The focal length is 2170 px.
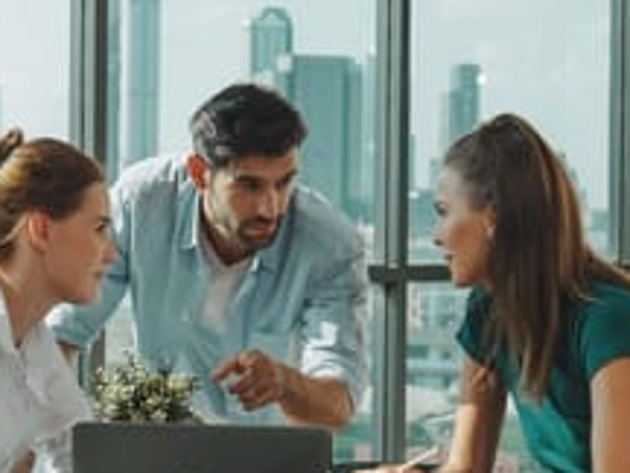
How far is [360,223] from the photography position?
20.2 feet

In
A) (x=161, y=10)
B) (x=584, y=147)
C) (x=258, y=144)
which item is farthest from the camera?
(x=584, y=147)

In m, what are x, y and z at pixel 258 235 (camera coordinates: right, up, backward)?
(-0.10, 0.00, -3.86)

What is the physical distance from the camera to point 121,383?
2844mm

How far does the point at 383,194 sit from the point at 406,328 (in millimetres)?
391

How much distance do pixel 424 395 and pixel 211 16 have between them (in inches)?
53.4

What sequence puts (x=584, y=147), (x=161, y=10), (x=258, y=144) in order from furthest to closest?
(x=584, y=147) > (x=161, y=10) > (x=258, y=144)

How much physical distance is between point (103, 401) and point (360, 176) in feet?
11.0

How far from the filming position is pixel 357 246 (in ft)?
13.6

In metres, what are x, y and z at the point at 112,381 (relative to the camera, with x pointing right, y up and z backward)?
(-0.27, -0.19, -2.86)

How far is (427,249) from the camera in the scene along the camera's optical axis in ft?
20.8

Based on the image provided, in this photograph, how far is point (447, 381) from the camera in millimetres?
6406

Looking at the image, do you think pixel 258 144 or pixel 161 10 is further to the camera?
pixel 161 10

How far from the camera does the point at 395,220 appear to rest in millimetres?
6187

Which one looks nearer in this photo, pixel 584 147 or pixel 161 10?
pixel 161 10

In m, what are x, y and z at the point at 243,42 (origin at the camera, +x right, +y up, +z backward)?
(-0.19, 0.51, -5.77)

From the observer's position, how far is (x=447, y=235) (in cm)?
303

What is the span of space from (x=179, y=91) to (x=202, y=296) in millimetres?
1569

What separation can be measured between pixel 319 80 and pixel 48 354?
2975 millimetres

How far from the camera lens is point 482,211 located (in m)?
3.00

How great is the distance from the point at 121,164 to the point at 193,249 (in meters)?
1.37

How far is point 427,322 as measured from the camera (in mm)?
6347
